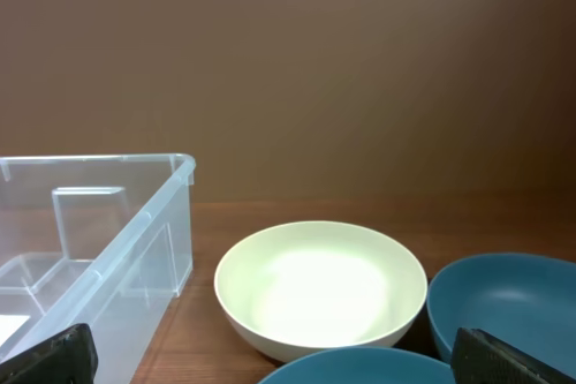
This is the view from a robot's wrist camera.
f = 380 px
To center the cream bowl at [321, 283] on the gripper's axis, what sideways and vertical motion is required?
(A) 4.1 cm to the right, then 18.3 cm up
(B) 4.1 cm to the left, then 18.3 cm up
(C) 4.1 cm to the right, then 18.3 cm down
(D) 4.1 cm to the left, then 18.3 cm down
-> C
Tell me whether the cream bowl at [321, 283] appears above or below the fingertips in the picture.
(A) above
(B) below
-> A
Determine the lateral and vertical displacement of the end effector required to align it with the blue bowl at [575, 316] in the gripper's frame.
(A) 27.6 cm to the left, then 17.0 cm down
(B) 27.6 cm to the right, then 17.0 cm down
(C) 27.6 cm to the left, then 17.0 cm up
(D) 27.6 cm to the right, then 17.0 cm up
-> B
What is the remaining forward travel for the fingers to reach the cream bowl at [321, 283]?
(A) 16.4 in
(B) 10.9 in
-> B
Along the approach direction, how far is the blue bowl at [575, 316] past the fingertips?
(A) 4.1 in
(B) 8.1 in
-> B
